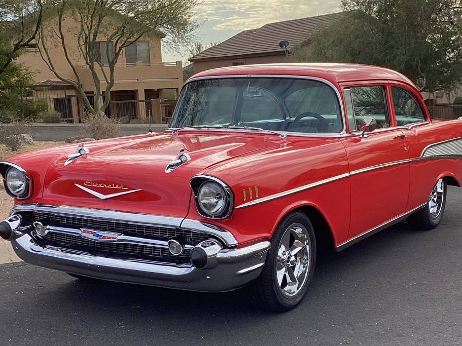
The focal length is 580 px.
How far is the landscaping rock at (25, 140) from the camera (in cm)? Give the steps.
Edges: (18, 139), (33, 139)
Physical size ~ 32.5 cm
Apparent size = 33 - 18 = 15 px
Depth = focal length * physical size / apparent size = 580 * 32.5 / 15 = 1256.7 cm
